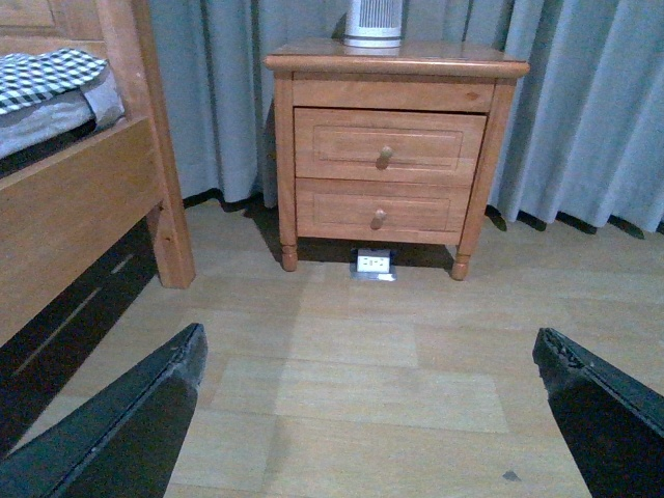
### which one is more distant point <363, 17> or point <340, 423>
Point <363, 17>

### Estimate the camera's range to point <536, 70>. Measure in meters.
0.991 m

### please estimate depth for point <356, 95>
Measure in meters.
0.792 m

